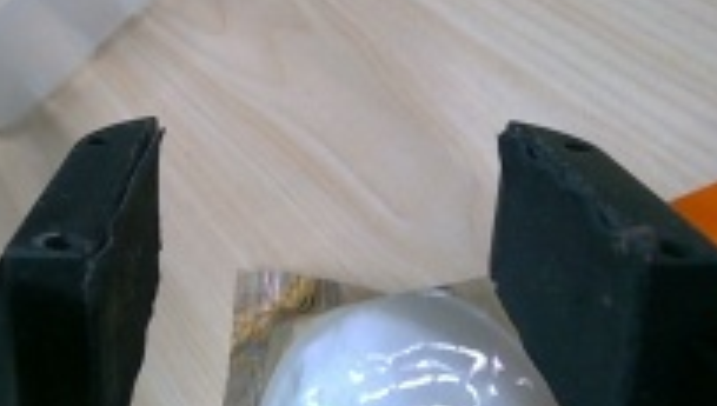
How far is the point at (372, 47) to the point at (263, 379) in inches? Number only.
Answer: 4.6
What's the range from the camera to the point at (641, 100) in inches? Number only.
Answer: 9.0
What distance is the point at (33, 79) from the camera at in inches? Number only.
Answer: 11.4
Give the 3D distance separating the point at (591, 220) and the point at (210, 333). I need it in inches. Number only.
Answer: 6.8
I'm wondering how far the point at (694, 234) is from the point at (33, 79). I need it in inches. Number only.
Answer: 10.7
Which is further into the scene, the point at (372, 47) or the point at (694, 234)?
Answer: point at (372, 47)
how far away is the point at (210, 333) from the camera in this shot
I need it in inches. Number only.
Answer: 9.3
